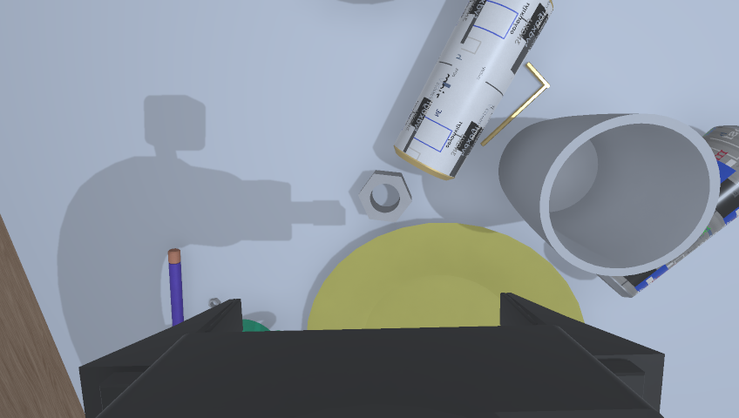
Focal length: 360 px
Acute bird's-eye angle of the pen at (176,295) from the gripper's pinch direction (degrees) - 83°
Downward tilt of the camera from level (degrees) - 74°
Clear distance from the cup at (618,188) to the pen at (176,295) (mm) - 298mm
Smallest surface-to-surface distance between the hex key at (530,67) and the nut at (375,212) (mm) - 68mm
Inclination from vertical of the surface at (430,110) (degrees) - 53°
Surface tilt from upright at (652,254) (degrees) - 0°
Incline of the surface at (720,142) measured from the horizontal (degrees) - 70°
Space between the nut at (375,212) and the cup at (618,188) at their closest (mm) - 72mm
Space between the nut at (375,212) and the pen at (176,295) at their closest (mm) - 185mm
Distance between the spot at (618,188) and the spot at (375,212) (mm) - 178mm
